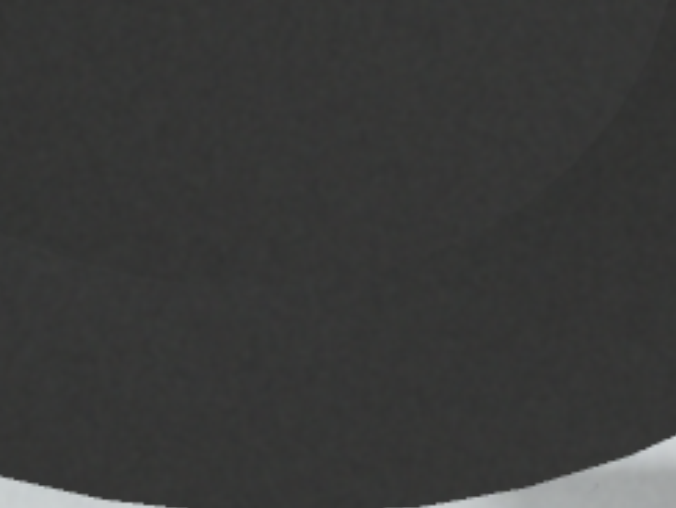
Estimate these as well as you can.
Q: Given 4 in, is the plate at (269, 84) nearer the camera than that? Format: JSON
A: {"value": false}
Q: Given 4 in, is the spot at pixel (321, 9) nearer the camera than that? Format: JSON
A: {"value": false}
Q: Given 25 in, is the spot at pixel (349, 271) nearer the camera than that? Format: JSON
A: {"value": true}
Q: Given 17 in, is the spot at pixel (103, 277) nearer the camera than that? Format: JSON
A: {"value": true}
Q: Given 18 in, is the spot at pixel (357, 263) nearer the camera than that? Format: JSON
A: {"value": true}
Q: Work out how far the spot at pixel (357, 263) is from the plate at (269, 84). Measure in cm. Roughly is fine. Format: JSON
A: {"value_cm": 4}
